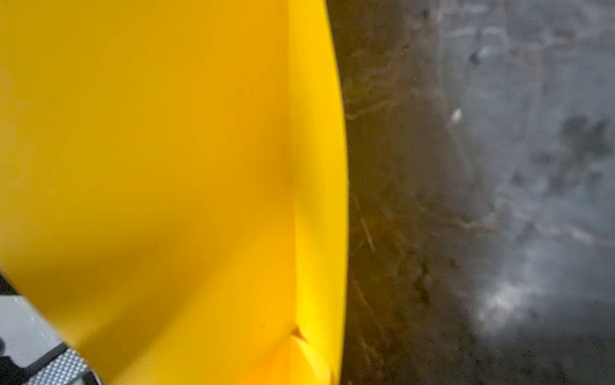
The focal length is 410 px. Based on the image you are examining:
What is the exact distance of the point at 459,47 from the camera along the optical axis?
6.1 cm

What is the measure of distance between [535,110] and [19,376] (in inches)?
6.35

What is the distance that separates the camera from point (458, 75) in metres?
0.06

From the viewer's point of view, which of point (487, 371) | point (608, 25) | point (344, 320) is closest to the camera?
point (608, 25)

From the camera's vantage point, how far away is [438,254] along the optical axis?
0.237ft

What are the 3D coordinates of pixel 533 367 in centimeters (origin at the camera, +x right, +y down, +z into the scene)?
(3.6, 2.6, 6.2)

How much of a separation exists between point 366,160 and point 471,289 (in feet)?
0.10

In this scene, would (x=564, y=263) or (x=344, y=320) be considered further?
(x=344, y=320)

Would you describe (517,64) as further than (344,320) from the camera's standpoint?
No

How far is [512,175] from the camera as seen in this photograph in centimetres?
5.9

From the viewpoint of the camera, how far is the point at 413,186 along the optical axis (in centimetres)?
7.3

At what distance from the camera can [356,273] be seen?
3.53 inches

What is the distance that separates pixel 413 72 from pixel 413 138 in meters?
0.01

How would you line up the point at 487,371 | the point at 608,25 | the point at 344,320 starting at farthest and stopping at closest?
the point at 344,320 → the point at 487,371 → the point at 608,25

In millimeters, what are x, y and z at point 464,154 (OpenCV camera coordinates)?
(25, -6, 64)

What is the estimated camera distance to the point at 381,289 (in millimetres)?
85

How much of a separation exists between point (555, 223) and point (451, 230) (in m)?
0.02

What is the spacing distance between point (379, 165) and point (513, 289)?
1.22 inches

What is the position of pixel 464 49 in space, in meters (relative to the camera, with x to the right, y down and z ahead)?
(0.024, -0.020, 0.061)

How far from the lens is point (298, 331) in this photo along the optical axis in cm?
10.8

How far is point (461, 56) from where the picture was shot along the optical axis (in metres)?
0.06
